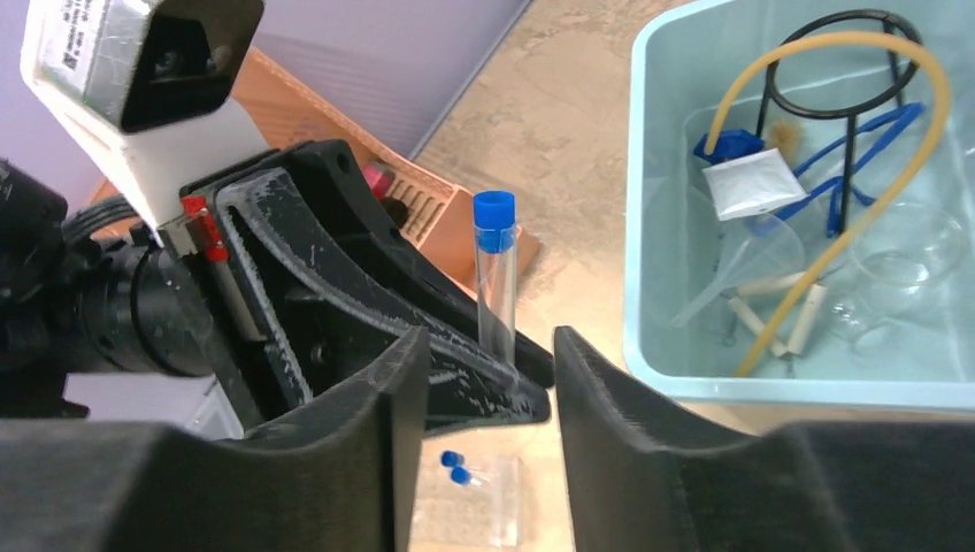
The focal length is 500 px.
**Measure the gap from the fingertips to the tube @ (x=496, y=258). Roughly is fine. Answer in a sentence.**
The gap between the jaw tips and the tube @ (x=496, y=258) is about 2 centimeters.

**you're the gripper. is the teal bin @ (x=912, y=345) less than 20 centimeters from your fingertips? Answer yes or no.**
No

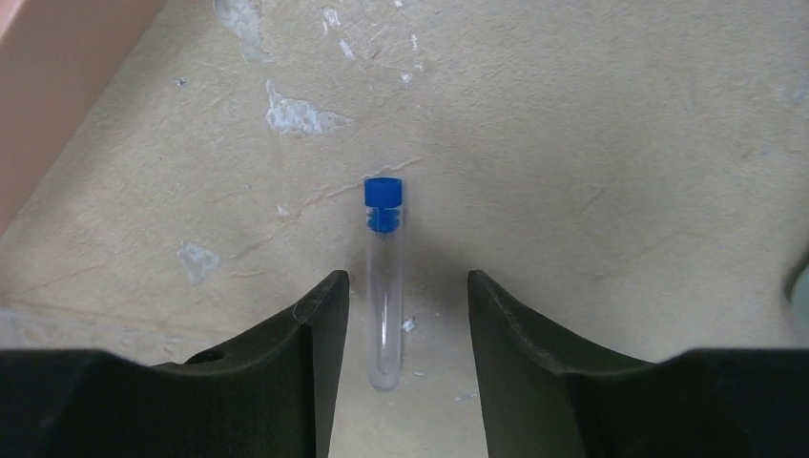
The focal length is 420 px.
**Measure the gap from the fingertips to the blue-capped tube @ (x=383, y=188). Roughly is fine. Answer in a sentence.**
The gap between the jaw tips and the blue-capped tube is about 3 centimeters.

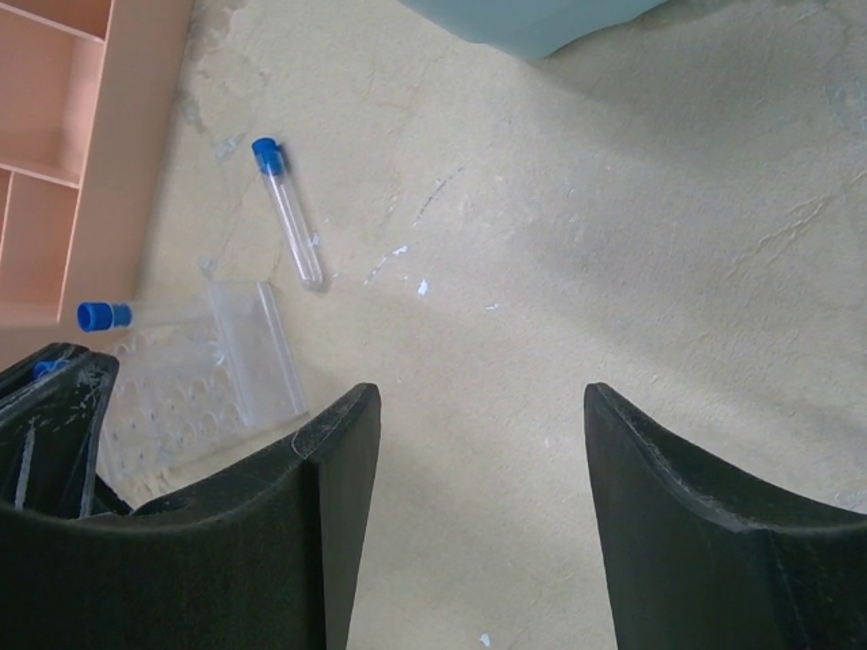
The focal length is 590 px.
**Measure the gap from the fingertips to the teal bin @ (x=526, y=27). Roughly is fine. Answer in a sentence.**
The gap between the jaw tips and the teal bin is about 14 centimeters.

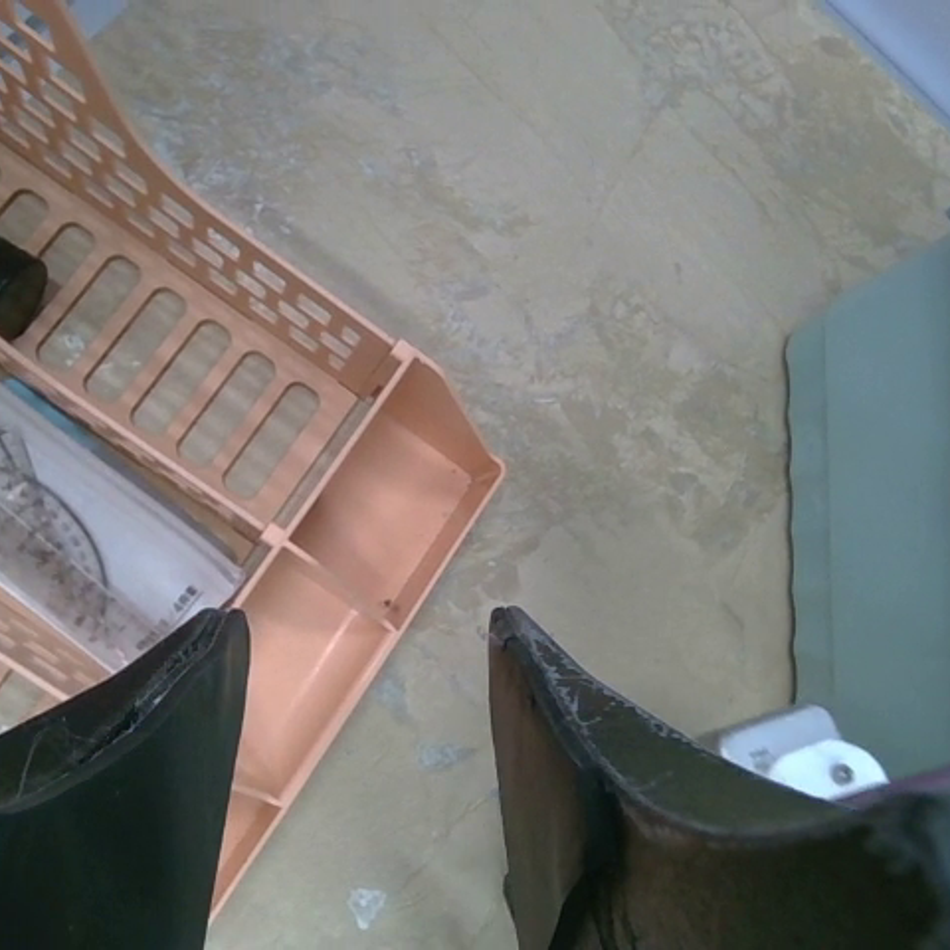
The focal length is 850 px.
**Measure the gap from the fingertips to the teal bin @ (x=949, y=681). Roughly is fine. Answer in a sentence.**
The gap between the jaw tips and the teal bin is about 26 centimeters.

